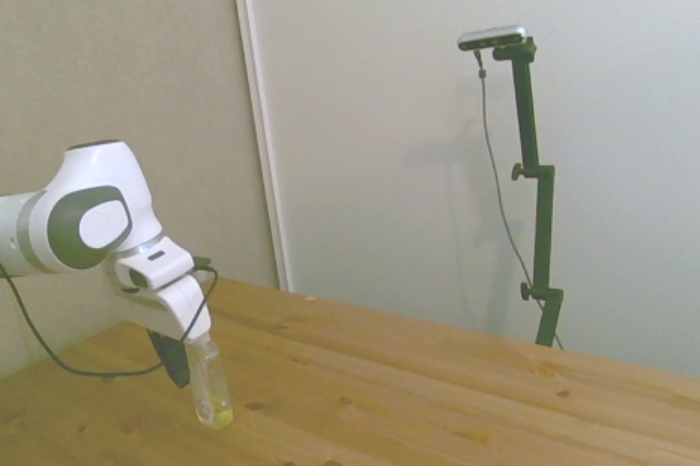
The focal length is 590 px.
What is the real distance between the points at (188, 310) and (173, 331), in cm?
4.6
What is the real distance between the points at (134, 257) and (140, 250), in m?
0.011
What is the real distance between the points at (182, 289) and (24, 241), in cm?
18.1
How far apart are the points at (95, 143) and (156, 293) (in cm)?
19.0
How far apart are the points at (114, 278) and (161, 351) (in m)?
0.134
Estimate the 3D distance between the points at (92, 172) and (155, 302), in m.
0.182
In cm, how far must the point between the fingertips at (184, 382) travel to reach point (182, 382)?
1.3
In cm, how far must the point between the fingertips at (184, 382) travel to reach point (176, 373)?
3.0
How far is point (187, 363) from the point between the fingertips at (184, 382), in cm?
3.4
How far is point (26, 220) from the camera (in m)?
0.626
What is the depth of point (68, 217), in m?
0.617
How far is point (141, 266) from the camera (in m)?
0.702
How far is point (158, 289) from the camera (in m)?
0.699
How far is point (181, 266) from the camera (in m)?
0.708
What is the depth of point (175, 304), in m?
0.695
